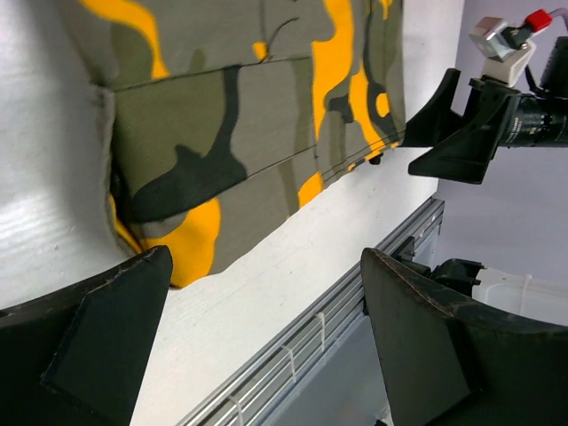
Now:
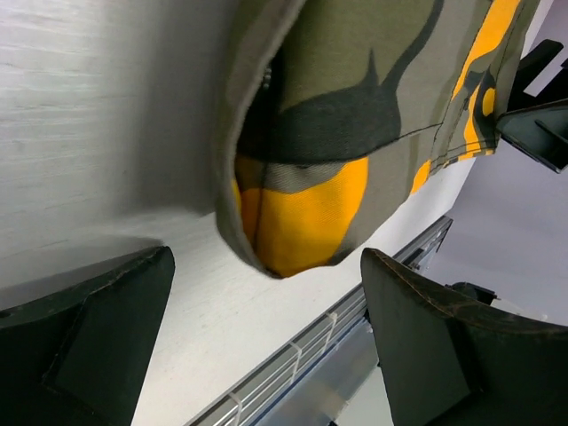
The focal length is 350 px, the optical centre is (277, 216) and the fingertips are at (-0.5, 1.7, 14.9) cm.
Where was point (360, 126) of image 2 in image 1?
[188, 188]
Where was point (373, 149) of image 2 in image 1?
[211, 195]
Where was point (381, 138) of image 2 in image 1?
[216, 188]
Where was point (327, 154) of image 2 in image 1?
[171, 210]
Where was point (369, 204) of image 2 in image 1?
[234, 227]
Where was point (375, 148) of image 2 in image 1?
[215, 194]
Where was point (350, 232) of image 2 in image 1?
[218, 250]
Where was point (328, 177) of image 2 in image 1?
[181, 222]
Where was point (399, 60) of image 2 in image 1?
[219, 135]
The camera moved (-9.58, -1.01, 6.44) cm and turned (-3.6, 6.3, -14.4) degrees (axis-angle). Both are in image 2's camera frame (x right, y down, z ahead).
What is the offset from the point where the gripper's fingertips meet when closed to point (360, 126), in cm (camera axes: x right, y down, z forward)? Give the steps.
In image 1: (188, 188)
Lens distortion: small
Corrected for the turn = (188, 188) rotated by (3.6, -6.3, 14.4) degrees = (158, 137)
Shift in x = 158 − 360 = -202 px
Pixels from centre = 158 − 277 = -119 px
Depth = (focal length × move right − pixels from centre × move ahead) ÷ shift = (350 × (-9.58) − (-119) × 6.44) ÷ (-202) = (-3353 − (-766.36)) ÷ (-202) = -2586.64 ÷ (-202) = 12.8 cm
Right of the camera = (x − centre x) × depth ÷ focal length = (360 − 277) × 12.8 ÷ 350 = 3.0 cm
Down from the camera = (y − centre y) × depth ÷ focal length = (126 − 216) × 12.8 ÷ 350 = -3.3 cm
Offset = (right, down, depth) − fingertips = (3.0, -3.3, 12.8) − (-0.5, 1.7, 14.9) = (3.5, -5.0, -2.1) cm
If I closed now, would that point be between the fingertips? no
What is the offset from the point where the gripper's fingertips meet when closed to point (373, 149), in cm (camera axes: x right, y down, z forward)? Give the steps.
In image 1: (211, 195)
Lens distortion: small
Corrected for the turn = (211, 195) rotated by (3.6, -6.3, 14.4) degrees = (180, 151)
Shift in x = 180 − 373 = -193 px
Pixels from centre = 180 − 277 = -97 px
Depth = (focal length × move right − pixels from centre × move ahead) ÷ shift = (350 × (-9.58) − (-97) × 6.44) ÷ (-193) = (-3353 − (-624.68)) ÷ (-193) = -2728.32 ÷ (-193) = 14.1 cm
Right of the camera = (x − centre x) × depth ÷ focal length = (373 − 277) × 14.1 ÷ 350 = 3.9 cm
Down from the camera = (y − centre y) × depth ÷ focal length = (149 − 216) × 14.1 ÷ 350 = -2.7 cm
Offset = (right, down, depth) − fingertips = (3.9, -2.7, 14.1) − (-0.5, 1.7, 14.9) = (4.4, -4.4, -0.8) cm
If I closed now, would that point be between the fingertips? no
